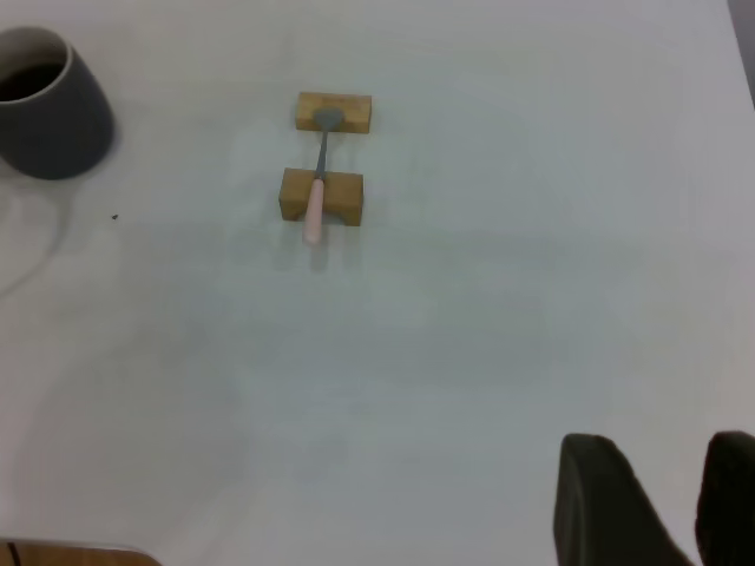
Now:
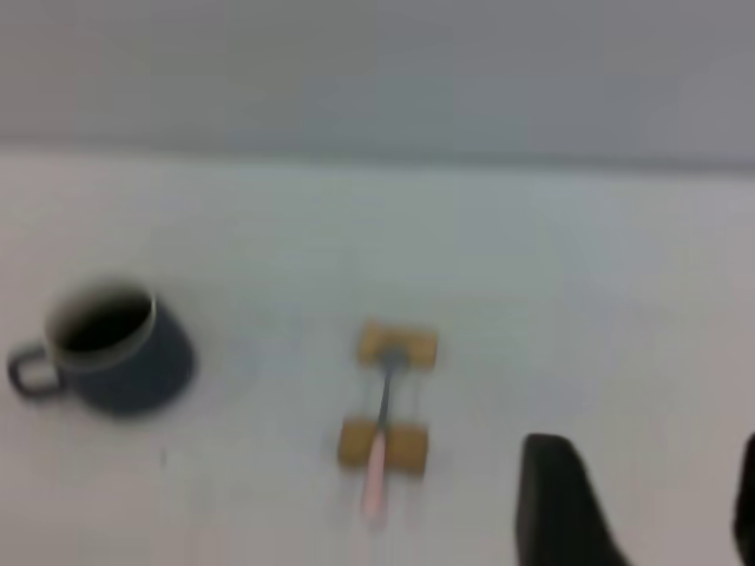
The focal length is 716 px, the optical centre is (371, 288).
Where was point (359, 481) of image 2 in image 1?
[299, 227]
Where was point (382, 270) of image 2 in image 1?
[318, 50]
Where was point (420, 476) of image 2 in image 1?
[357, 222]
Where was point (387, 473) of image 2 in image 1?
[326, 218]
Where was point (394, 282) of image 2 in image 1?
[329, 60]
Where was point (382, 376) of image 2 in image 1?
[320, 140]
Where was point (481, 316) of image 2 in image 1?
[413, 89]
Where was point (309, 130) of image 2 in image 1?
out of view
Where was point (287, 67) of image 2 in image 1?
out of view
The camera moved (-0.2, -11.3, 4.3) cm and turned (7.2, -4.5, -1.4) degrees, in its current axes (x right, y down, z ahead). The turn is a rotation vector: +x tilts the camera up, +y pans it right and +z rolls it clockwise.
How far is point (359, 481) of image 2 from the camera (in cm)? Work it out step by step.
Same point in image 1: (299, 227)
Lens distortion: small
With the camera's turn undone = (299, 227) rotated by (-7.2, 4.5, 1.4) degrees = (356, 316)
Parallax in y = 316 - 481 = -165 px
Pixels from centre = 316 - 288 = 28 px
Depth = (focal length · move down - pixels from centre · move ahead) / parallax = (716 · (-11.3) - 28 · 4.3) / (-165) = (-8090.8 - 120.4) / (-165) = -8211.2 / (-165) = 49.8 cm
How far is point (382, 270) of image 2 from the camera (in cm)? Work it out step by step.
Same point in image 1: (318, 50)
Lens distortion: small
With the camera's turn undone = (318, 50) rotated by (-7.2, 4.5, 1.4) degrees = (380, 146)
Parallax in y = 146 - 270 = -124 px
Pixels from centre = 146 - 288 = -142 px
Depth = (focal length · move down - pixels from centre · move ahead) / parallax = (716 · (-11.3) - (-142) · 4.3) / (-124) = (-8090.8 - (-610.6)) / (-124) = -7480.2 / (-124) = 60.3 cm
